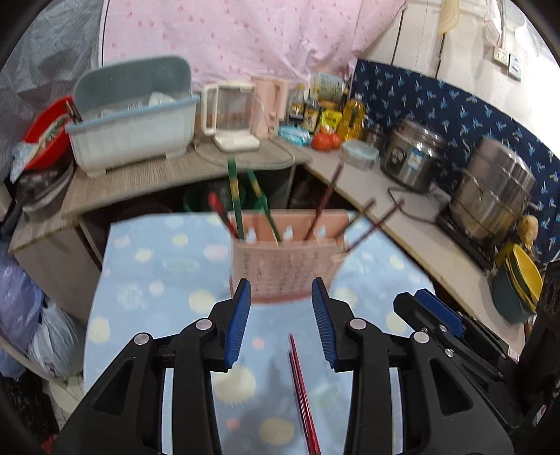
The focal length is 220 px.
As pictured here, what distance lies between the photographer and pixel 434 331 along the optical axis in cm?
9.9

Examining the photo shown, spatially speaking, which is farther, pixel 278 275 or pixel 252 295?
pixel 252 295

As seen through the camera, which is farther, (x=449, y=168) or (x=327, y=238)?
(x=449, y=168)

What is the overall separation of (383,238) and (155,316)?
0.567m

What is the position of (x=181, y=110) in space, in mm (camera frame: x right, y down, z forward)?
(-264, -313, 471)

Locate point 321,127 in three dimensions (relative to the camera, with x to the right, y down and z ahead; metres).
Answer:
(0.200, -0.490, 0.972)

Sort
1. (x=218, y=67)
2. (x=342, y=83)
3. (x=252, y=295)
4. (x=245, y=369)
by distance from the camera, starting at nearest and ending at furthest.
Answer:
(x=245, y=369)
(x=252, y=295)
(x=218, y=67)
(x=342, y=83)

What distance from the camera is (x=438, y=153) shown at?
629 millimetres

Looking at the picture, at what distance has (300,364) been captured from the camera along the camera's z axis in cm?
27.8

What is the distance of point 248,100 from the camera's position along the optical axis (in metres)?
0.628

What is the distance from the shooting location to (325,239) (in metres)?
0.373

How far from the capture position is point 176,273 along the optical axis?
0.361 metres

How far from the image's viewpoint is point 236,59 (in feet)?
2.175

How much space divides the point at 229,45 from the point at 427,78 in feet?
2.986

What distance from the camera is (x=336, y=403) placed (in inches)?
9.06

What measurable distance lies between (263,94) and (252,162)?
0.958 ft

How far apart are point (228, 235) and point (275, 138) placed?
1.717ft

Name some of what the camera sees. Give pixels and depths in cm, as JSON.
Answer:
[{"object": "pale blue dish rack", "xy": [137, 116], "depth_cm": 40.0}, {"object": "blue spotted cloth", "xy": [147, 280], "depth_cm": 33.4}, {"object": "pink slotted holder", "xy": [284, 270], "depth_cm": 30.2}, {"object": "steel rice cooker", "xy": [413, 158], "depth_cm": 67.0}]
